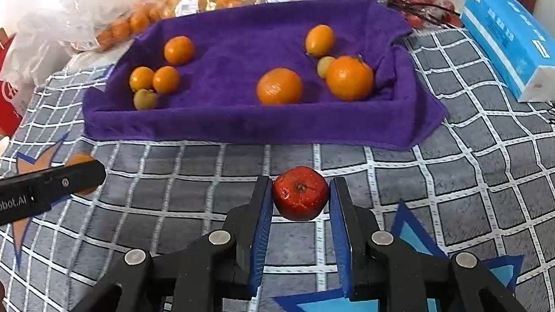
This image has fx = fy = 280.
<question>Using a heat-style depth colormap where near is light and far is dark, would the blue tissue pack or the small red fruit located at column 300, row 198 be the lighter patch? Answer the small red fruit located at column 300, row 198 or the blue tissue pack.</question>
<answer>the small red fruit</answer>
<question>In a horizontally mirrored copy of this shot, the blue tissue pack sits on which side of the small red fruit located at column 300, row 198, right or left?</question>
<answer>left</answer>
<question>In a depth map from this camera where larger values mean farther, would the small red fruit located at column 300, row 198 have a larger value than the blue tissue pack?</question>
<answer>no</answer>
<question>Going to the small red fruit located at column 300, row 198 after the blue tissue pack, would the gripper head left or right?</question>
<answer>left</answer>
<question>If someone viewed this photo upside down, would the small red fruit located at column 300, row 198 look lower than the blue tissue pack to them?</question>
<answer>no</answer>
